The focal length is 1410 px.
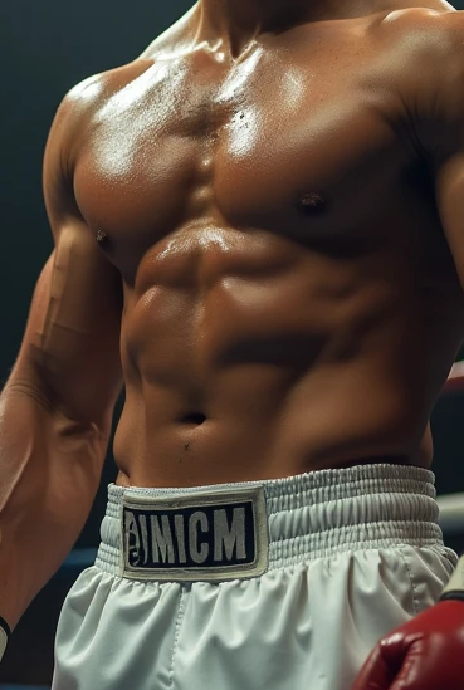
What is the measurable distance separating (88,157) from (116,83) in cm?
11

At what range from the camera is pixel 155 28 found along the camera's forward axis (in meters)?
5.64

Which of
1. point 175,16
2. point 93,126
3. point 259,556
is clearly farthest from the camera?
point 175,16

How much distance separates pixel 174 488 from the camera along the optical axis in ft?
4.31

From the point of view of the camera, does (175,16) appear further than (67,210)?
Yes

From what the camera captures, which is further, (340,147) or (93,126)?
(93,126)

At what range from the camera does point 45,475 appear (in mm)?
1511

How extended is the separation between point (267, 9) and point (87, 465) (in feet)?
1.74

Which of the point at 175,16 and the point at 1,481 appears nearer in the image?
the point at 1,481

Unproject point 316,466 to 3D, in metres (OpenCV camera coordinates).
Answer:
(0.07, 0.11, 1.25)

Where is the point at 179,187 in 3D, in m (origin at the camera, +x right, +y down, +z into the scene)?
(-0.05, -0.15, 1.38)

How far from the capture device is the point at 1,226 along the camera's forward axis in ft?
20.1

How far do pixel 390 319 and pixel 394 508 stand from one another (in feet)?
0.55

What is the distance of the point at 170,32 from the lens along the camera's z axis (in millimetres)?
1563

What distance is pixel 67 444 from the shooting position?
1.54m

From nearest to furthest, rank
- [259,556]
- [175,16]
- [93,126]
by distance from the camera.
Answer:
[259,556] < [93,126] < [175,16]

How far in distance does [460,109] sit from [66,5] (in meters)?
4.63

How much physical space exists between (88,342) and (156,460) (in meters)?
0.23

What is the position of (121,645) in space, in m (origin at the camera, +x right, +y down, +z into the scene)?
(-0.10, 0.27, 1.31)

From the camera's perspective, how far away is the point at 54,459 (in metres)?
1.53

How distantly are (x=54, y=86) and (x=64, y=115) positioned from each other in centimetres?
435

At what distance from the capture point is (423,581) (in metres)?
1.24

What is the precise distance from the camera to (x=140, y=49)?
560cm
